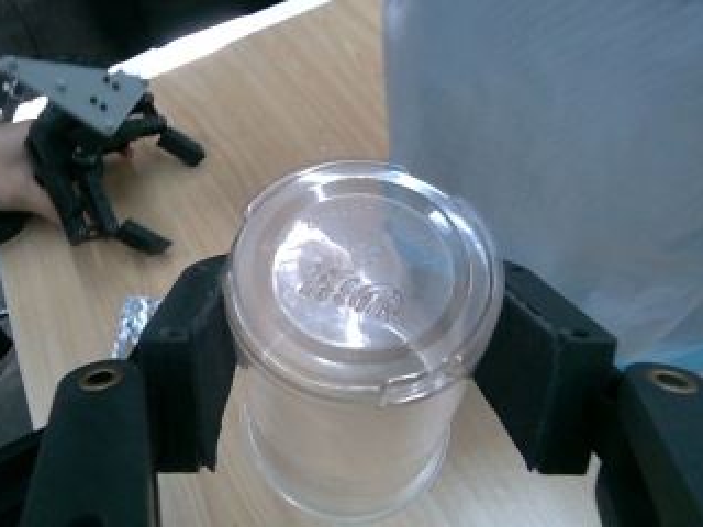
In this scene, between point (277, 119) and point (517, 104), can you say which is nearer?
point (517, 104)

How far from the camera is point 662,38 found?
108mm

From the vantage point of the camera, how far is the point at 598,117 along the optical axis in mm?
131

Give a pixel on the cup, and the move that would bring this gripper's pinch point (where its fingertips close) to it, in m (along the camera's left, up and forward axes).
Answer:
(361, 330), offset (-0.003, -0.005, -0.030)

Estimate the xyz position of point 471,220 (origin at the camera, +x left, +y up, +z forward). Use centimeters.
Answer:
(-2.3, 0.8, 9.4)

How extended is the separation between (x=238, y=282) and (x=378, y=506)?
0.093m

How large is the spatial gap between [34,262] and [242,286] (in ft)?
1.265

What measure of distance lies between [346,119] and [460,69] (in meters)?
0.317

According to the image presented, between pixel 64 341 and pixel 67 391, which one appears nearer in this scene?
pixel 67 391

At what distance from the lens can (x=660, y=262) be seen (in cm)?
15.1

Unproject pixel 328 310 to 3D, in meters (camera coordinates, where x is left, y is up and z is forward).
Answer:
(0.004, -0.008, 0.084)

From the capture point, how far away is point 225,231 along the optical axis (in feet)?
1.279

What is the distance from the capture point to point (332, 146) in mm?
436

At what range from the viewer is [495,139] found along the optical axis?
0.510ft

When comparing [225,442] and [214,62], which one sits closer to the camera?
[225,442]

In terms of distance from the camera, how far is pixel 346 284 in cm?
8.7

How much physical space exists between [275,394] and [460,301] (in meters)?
0.036

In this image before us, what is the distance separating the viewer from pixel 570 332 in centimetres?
7.8
